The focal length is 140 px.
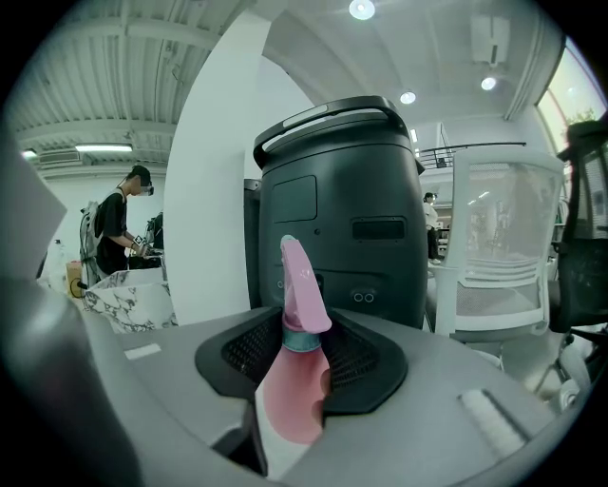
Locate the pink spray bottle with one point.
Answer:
(294, 395)

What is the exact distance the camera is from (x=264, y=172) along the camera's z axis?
18.94 inches

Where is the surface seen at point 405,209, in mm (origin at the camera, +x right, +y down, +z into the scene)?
(229, -68, 283)

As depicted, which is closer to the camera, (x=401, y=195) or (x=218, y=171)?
(x=401, y=195)

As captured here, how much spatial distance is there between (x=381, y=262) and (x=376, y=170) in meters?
0.215

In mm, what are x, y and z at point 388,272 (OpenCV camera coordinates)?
(192, 76, 297)

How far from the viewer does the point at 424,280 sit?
11.61 inches

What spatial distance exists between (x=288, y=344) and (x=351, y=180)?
0.342 meters

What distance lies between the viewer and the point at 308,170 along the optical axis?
373mm

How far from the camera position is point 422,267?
290mm

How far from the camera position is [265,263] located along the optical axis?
0.468 m

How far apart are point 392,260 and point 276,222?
1.084 ft

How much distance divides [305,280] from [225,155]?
506 millimetres

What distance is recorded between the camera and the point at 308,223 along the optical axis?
0.374 meters

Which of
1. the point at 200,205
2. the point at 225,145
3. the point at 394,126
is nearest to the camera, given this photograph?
the point at 394,126

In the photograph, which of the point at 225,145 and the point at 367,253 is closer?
the point at 367,253

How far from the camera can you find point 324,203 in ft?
1.156

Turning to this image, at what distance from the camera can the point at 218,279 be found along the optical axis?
39.2 centimetres
